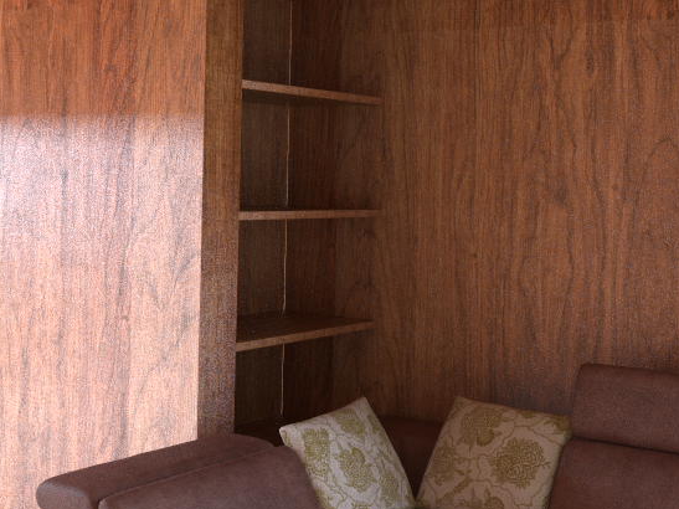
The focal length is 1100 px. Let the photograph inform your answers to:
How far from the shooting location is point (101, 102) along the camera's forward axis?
332 cm

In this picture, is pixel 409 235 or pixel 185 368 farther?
pixel 409 235

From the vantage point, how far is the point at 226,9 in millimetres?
3100

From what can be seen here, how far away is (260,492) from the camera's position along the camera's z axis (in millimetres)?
2787

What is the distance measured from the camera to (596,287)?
10.7ft

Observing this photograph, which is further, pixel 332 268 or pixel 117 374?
pixel 332 268

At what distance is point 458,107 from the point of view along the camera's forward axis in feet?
11.6

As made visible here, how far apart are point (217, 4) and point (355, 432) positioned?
4.10 feet

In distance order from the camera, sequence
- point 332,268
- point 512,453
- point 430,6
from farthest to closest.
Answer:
point 332,268 → point 430,6 → point 512,453

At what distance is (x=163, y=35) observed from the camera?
10.3 ft

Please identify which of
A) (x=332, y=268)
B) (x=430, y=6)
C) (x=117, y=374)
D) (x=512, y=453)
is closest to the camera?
(x=512, y=453)

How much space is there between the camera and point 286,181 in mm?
3991

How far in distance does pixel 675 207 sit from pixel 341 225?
122cm

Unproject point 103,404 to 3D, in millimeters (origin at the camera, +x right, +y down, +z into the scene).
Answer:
(-690, 439, 3359)

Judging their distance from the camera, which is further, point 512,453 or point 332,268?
point 332,268

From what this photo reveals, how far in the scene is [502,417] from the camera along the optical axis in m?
3.16

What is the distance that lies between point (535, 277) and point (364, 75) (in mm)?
942

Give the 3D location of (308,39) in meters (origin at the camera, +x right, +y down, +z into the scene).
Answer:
(-0.11, -0.76, 3.91)

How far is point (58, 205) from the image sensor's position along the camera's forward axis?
11.3 ft

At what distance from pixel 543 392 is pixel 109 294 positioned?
134 cm

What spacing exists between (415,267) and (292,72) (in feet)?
2.83

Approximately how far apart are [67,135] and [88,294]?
48 centimetres

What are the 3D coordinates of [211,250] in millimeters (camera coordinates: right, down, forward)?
(-353, -14, 3119)
